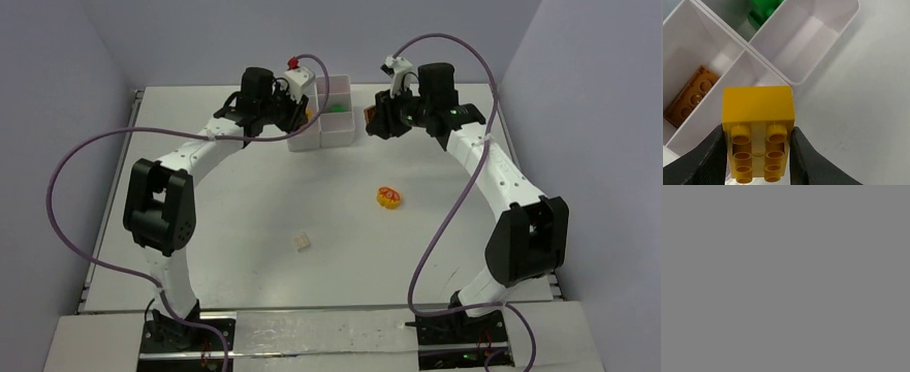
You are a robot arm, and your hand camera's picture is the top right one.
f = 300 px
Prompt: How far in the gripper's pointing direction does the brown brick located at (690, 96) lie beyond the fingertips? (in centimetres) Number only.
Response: 10.9

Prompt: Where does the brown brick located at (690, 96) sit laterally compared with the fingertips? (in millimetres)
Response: left 77

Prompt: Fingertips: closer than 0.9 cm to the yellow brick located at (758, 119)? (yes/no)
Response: No.

